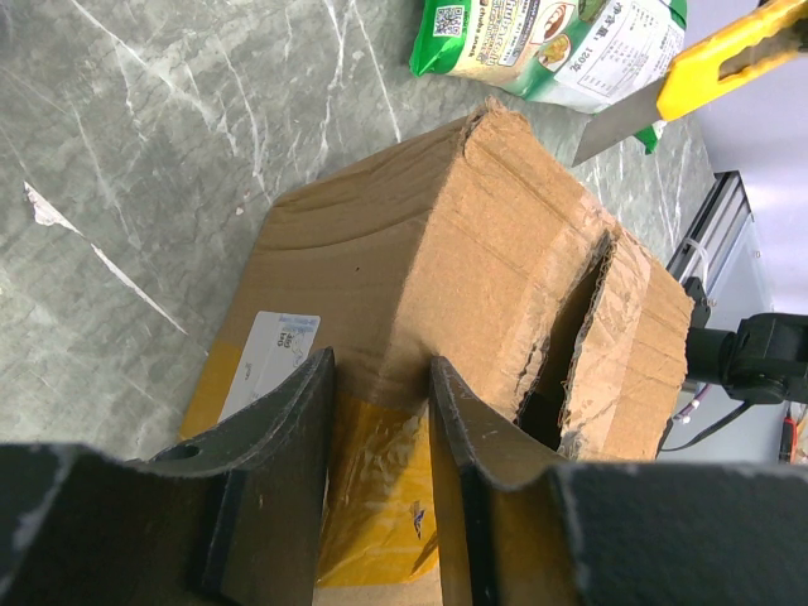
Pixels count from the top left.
- If the gripper moved a little to the right in this view, would it get closer to the yellow utility knife seen at (766, 38)?
- yes
- If the label seen at (282, 337) stays put and the yellow utility knife seen at (766, 38) is nudged so they separate, which way is the yellow utility knife seen at (766, 38) nudged, right or left, as the camera sees it?
- right
